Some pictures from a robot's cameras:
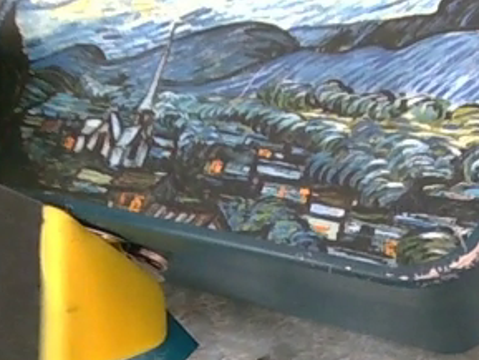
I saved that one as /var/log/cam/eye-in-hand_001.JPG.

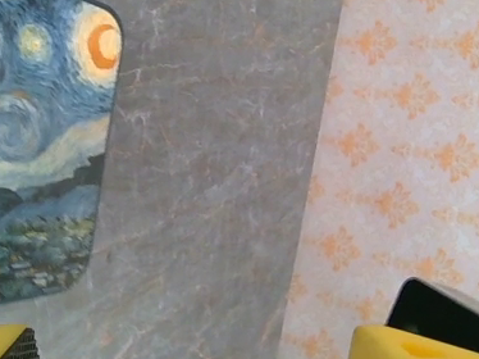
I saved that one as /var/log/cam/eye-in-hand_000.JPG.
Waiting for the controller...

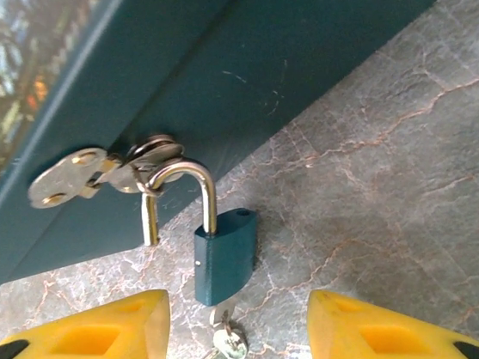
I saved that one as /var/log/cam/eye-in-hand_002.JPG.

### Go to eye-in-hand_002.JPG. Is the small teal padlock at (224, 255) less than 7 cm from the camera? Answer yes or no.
No.

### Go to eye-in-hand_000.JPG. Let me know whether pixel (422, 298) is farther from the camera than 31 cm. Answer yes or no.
No.

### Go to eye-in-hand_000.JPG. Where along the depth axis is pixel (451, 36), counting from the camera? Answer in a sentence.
Its depth is about 65.9 cm.

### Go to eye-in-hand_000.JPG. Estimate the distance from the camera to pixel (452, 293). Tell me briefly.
Looks like 20.1 cm.

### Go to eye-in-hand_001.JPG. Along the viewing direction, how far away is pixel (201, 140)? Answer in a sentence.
The camera is 13.2 cm from pixel (201, 140).

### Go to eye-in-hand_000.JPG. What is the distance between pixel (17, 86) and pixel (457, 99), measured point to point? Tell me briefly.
Straight line: 59.0 cm.

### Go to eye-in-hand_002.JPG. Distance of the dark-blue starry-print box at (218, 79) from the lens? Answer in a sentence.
I'd say 7.0 cm.

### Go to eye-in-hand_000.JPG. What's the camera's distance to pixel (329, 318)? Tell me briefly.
Roughly 69.8 cm.

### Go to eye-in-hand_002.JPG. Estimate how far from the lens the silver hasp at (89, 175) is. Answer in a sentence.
That's 7.2 cm.

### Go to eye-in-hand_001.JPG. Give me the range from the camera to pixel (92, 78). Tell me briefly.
Close to 15.2 cm.

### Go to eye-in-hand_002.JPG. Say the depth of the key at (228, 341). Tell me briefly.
Maybe 13.1 cm.

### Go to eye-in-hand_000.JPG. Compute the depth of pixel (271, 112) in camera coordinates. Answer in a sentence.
Pixel (271, 112) sits about 53.7 cm away.

